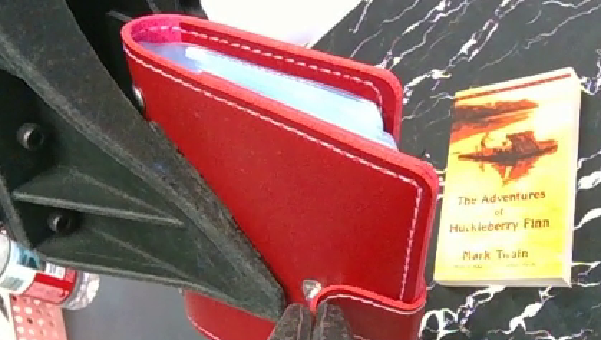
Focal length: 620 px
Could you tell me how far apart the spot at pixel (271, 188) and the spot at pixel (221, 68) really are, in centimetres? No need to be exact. 3 cm
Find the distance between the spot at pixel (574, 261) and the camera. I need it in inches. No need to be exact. 18 in
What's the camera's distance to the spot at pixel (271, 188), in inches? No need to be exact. 6 in
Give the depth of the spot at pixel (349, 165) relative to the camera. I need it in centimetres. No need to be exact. 12 cm
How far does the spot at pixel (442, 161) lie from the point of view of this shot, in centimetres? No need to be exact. 56 cm
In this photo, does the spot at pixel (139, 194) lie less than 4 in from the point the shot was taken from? no
